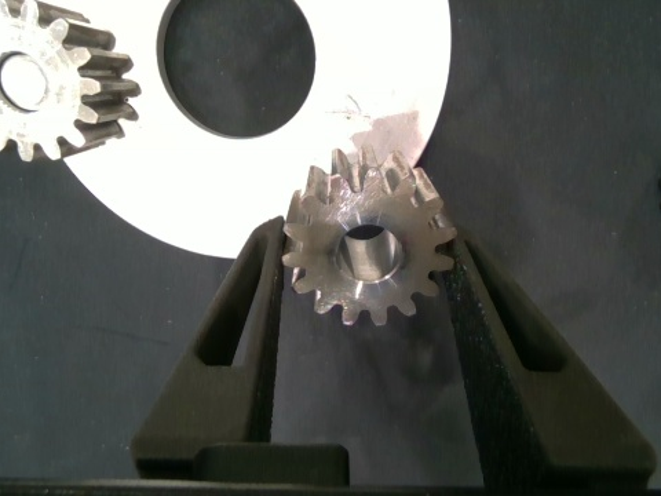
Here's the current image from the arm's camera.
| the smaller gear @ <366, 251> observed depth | 120 mm |
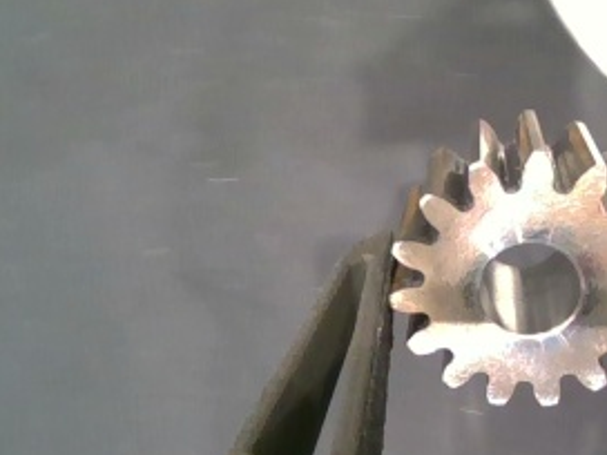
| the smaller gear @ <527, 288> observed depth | 110 mm |
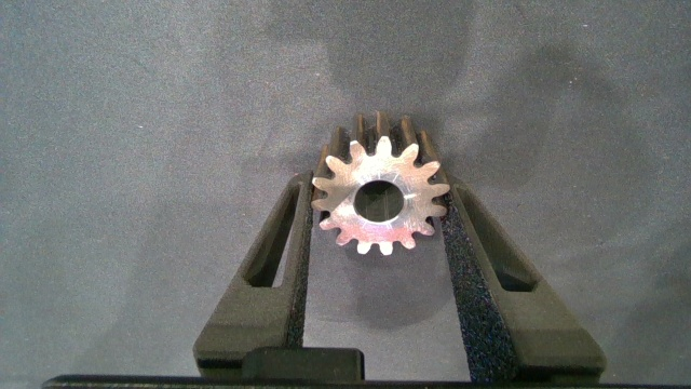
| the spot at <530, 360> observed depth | 63 mm |
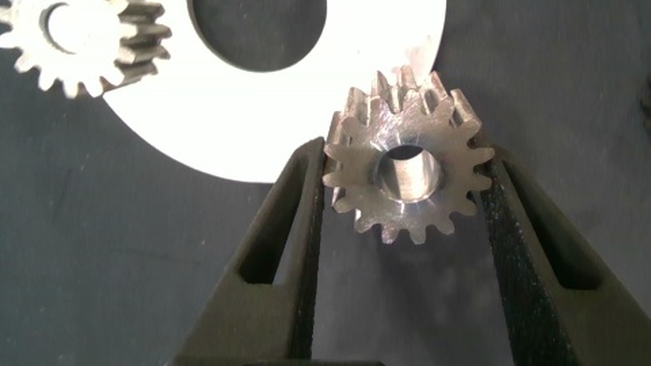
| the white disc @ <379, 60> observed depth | 164 mm |
